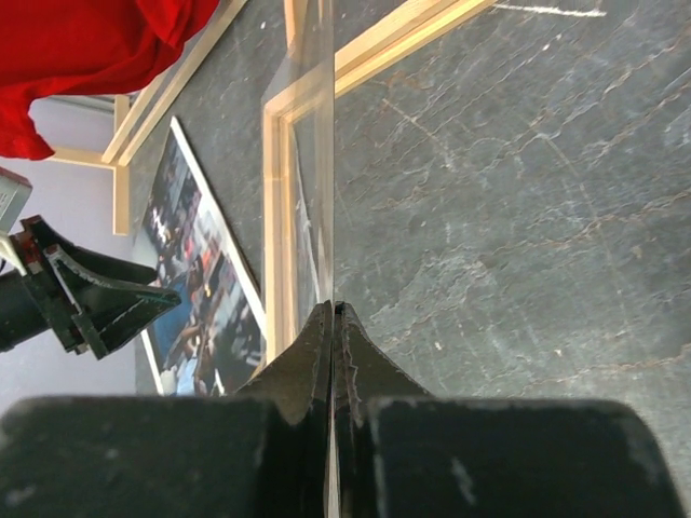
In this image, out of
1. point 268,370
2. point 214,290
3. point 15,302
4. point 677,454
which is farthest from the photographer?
point 214,290

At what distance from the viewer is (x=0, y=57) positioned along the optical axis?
420 mm

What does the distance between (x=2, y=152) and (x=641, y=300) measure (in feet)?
1.839

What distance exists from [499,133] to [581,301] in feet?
0.323

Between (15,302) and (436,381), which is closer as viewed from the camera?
(436,381)

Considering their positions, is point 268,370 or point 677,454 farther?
point 677,454

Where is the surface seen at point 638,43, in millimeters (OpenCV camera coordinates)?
(126, -93, 202)

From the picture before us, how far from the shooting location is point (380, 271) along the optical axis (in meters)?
0.318

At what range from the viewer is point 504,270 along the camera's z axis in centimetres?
24.6

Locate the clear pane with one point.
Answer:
(326,162)

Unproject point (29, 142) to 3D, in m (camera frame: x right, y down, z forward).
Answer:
(-0.317, -0.116, 0.460)

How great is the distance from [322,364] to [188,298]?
519mm

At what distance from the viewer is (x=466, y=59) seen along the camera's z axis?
271 millimetres

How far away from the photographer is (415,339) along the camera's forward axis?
0.291m

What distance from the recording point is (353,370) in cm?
8.9

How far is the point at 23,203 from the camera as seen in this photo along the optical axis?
1.102ft

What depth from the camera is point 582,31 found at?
22.1cm

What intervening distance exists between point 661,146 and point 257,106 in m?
0.365
